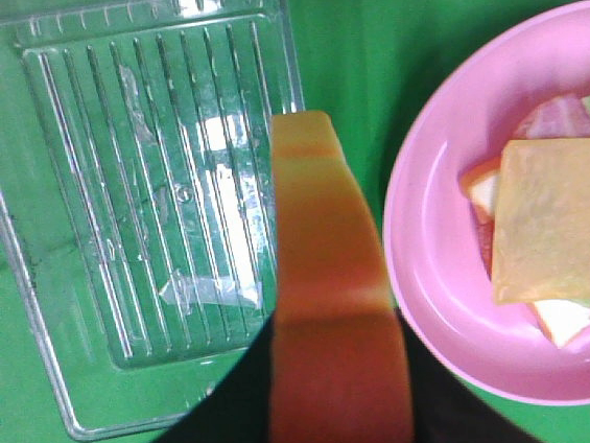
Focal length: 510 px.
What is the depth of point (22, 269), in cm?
23.1
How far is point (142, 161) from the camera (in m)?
0.265
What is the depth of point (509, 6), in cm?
25.7
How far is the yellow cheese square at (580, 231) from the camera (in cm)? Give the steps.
Actual span ~ 8.0 cm
Opposite edges: (580, 139), (580, 298)
Apparent span = 298 - 139 = 159 px
Depth = focal length * actual span / apparent span = 510 * 8.0 / 159 = 25.7 cm
